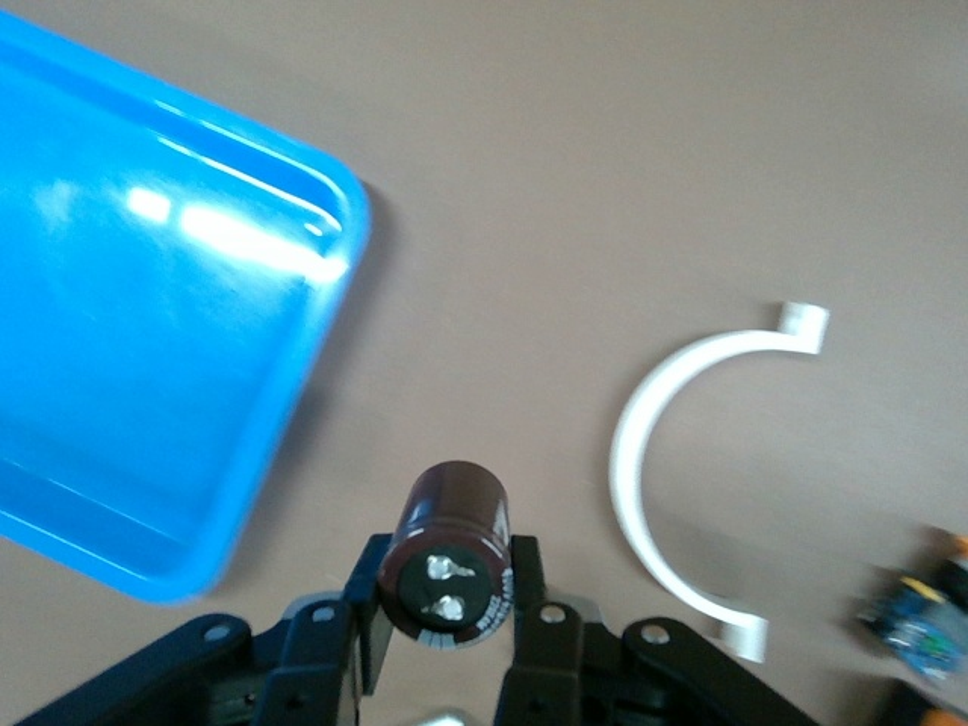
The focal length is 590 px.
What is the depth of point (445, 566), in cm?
13.3
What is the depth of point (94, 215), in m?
0.345
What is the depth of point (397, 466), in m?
0.343
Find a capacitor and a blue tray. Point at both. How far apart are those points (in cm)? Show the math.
Capacitor: pixel (445, 581), depth ≈ 13.4 cm
Blue tray: pixel (183, 242), depth ≈ 34.4 cm
Offset across the image ≈ 21.0 cm
Depth offset = 34.4 − 13.4 = 21.0 cm
Straight-line distance = √(offset across the image² + depth offset²) = √(21.0² + 21.0²) = 29.7 cm
